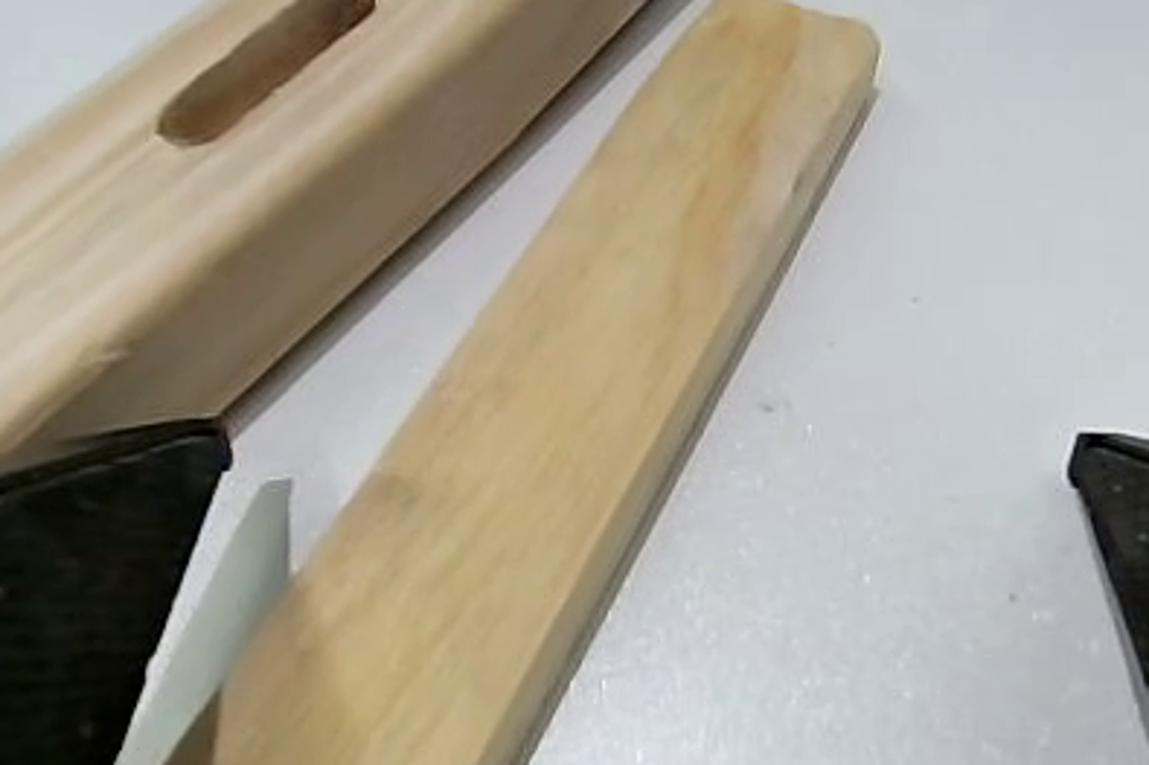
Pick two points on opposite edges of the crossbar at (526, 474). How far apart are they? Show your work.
Real span ≈ 3.0 cm
Endpoints: (418, 401), (635, 548)
Span in pixels = √((635 - 418)² + (548 - 401)²) = 262 px
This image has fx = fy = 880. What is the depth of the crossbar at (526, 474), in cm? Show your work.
Depth = focal length × real span / span in pixels = 880 × 3.0 / 262 = 10.1 cm
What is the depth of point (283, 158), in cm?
10.6
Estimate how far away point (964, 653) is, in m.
0.10
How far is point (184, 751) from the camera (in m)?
0.09
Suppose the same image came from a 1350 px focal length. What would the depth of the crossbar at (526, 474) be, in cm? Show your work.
Depth = focal length × real span / span in pixels = 1350 × 3.0 / 262 = 15.5 cm
